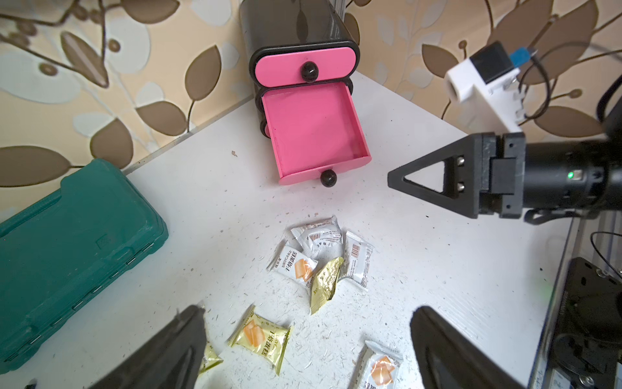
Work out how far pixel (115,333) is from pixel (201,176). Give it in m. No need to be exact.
approx. 0.26 metres

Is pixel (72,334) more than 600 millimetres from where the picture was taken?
no

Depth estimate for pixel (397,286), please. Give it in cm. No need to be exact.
approx. 35 centimetres

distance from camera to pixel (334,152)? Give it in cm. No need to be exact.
approx. 43 centimetres

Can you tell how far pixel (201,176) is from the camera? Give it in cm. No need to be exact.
approx. 44 centimetres

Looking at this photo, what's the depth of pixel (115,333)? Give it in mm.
approx. 302 millimetres

